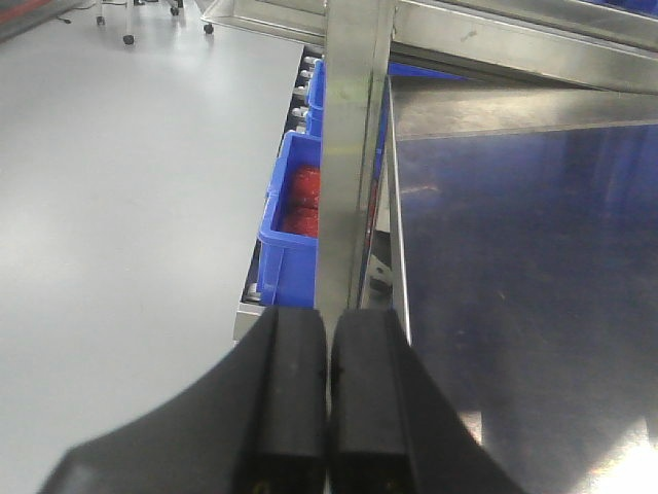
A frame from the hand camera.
Estimate depth: the spot at x=235, y=417. (Unit: millimeters)
Answer: 74
How far does the camera sit from the spot at x=120, y=278? (Unit: millimeters)
Answer: 1428
From this vantage point, how far off is the spot at x=367, y=72? (Unit: millimeters)
Answer: 518
How much distance separates the camera from the spot at x=538, y=236? (Unit: millimeters)
Answer: 339
How far is the spot at x=47, y=416 from where the picture was taken? (Unit: millimeters)
Answer: 1128
Taking depth into account, what's the distance between the spot at x=538, y=236 and the spot at x=367, y=72? (Unit: millimeters)
Answer: 260
Is the spot at x=177, y=128 in excess of 4000 mm from the lens? True or false?
Answer: false
What is the Euclidean distance between the spot at x=47, y=416 and the spot at x=177, y=128? (Unit: millimeters)
Answer: 1291
